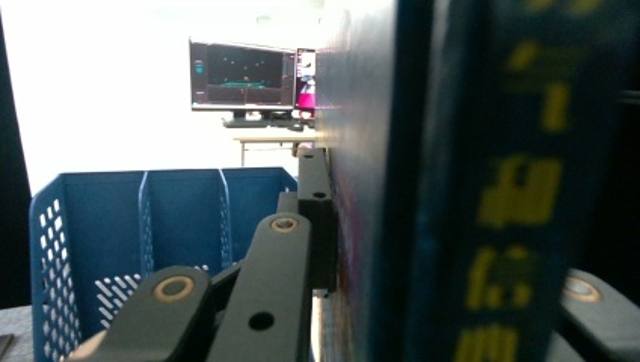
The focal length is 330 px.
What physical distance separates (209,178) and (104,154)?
2.793 metres

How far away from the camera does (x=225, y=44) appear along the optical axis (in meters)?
1.683

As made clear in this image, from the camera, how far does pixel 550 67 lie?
0.037 metres

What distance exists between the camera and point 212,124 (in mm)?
2998

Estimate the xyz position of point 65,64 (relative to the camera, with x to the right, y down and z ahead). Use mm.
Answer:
(-1860, -857, 2377)

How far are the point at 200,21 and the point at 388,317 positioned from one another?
10.834ft

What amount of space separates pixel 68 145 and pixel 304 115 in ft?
6.227

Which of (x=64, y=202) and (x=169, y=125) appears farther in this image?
(x=169, y=125)

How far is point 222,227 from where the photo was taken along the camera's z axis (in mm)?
405

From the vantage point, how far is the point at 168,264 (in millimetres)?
418

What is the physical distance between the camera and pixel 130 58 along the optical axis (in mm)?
2605

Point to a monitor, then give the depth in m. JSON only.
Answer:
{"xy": [240, 74], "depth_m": 1.775}

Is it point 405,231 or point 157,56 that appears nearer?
point 405,231

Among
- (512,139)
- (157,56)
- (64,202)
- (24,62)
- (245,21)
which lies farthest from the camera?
(245,21)

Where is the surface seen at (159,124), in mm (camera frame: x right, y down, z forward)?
(-1398, -494, 2841)

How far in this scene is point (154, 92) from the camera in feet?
9.102

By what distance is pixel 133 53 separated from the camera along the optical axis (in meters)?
2.610

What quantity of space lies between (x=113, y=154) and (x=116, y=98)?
0.457m
